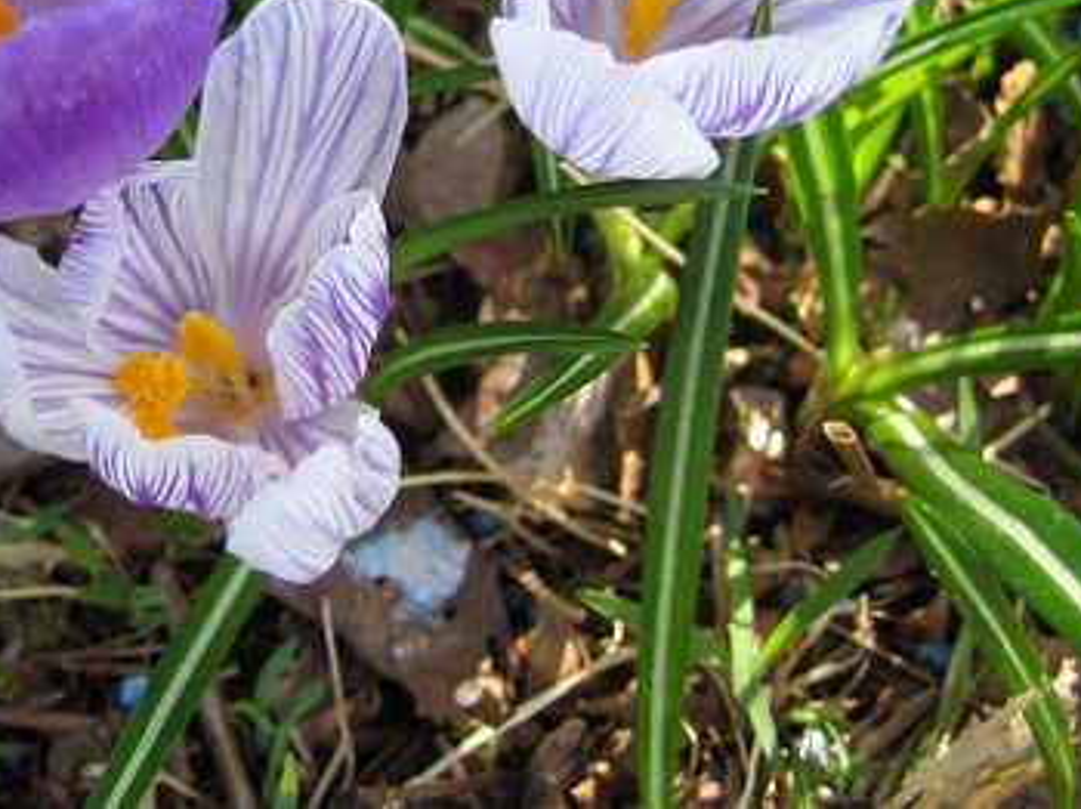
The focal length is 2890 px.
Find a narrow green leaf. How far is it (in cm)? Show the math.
Pixel: (551, 208)
Edges: (393, 248), (752, 189)
Size in the image = sqrt((752 - 393)^2 + (248 - 189)^2) = 364 px
Actual size ≈ 3.6 cm
Depth = focal length * actual size / size in the image = 2890 * 3.6 / 364 = 28.6 cm
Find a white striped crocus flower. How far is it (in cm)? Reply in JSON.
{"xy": [223, 297], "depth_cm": 27.5}
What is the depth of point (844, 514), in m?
0.312
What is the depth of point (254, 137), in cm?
26.4
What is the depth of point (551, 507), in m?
0.309
